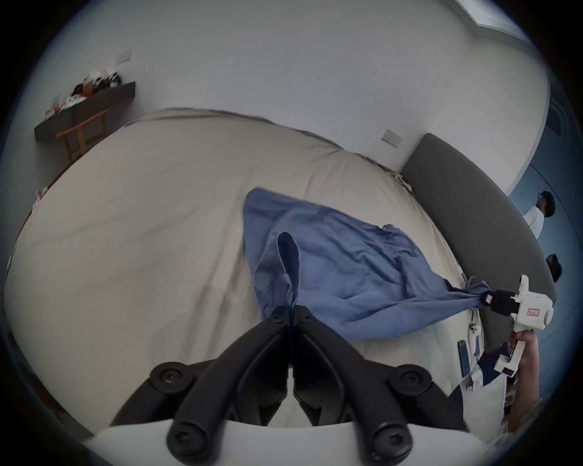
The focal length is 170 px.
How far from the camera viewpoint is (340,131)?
1.060 meters

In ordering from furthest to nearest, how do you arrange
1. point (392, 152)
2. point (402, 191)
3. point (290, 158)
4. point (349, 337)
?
1. point (392, 152)
2. point (402, 191)
3. point (290, 158)
4. point (349, 337)

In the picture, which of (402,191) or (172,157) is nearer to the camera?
(172,157)

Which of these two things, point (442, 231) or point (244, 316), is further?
point (442, 231)

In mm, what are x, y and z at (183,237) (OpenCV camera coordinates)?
(-213, 7, 296)

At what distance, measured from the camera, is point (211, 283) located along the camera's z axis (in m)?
0.263

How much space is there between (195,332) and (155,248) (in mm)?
173

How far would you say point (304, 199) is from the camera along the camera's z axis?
501mm

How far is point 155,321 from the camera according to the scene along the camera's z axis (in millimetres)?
186

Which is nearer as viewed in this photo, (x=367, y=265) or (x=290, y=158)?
(x=367, y=265)

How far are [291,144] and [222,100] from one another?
608 mm

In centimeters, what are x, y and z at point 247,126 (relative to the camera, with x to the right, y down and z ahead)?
(-24.5, -59.1, 81.5)

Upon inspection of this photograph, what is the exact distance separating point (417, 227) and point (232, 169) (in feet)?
2.794

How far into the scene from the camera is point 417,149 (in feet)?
3.458

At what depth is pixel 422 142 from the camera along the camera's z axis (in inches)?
39.36

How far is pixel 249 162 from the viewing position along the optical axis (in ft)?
1.814

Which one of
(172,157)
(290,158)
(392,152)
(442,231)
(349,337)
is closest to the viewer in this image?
(349,337)

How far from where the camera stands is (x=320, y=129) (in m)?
1.054

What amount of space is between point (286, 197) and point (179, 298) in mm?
362

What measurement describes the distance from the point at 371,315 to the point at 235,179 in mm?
476

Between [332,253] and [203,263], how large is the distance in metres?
0.255

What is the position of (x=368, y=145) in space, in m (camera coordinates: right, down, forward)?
(0.585, -0.675, 1.133)

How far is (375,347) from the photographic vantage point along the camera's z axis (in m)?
0.262
